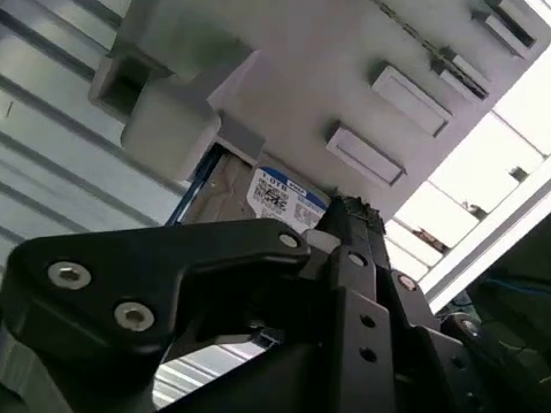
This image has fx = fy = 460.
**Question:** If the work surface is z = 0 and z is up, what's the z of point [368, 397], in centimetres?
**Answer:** 25.4

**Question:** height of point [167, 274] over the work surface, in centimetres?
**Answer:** 23.7

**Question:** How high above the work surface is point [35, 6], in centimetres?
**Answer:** 0.0

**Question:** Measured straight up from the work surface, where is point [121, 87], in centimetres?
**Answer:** 2.9

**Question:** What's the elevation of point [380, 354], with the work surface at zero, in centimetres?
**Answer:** 24.1

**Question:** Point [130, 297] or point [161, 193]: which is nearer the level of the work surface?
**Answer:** point [161, 193]

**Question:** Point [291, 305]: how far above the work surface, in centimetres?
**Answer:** 22.1

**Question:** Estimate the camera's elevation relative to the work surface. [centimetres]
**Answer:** 30.3

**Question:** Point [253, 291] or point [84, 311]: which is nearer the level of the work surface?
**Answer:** point [253, 291]

